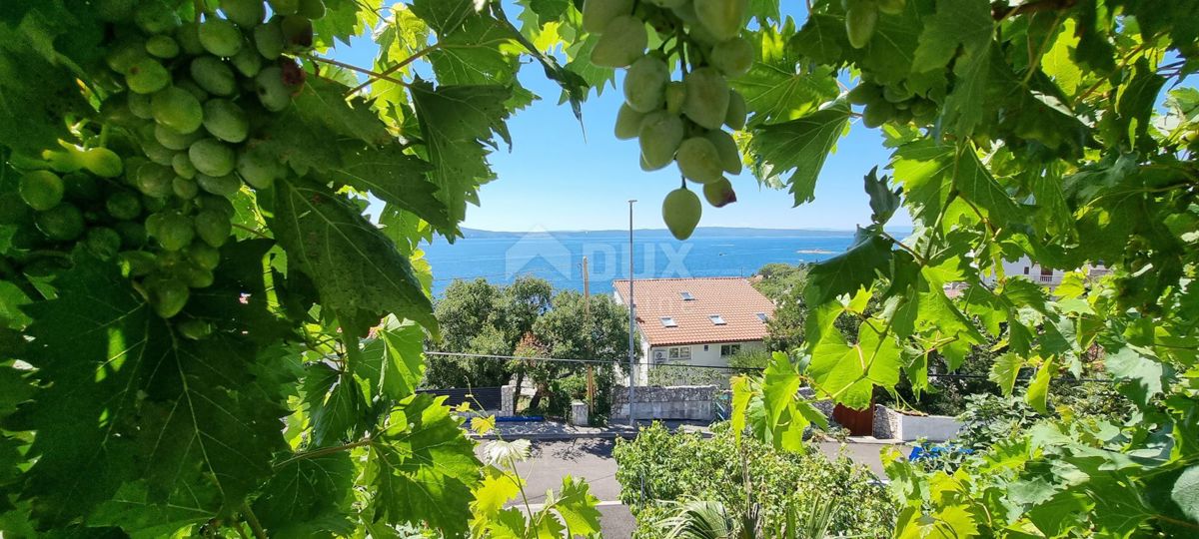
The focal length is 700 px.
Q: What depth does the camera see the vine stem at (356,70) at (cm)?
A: about 55.0 cm
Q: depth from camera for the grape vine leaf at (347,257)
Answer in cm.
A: about 52.7 cm
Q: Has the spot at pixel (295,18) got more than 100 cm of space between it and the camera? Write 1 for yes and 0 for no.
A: 0
